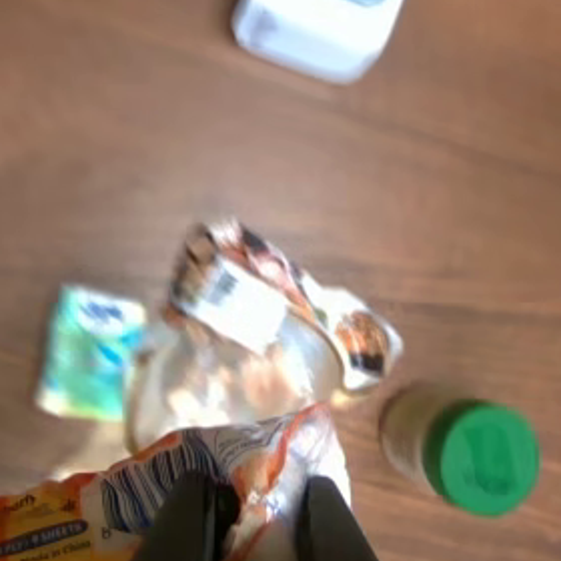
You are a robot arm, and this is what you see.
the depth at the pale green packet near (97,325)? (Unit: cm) Approx. 38.2 cm
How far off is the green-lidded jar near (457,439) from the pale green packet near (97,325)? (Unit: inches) Approx. 8.7 in
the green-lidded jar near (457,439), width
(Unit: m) Approx. 0.058 m
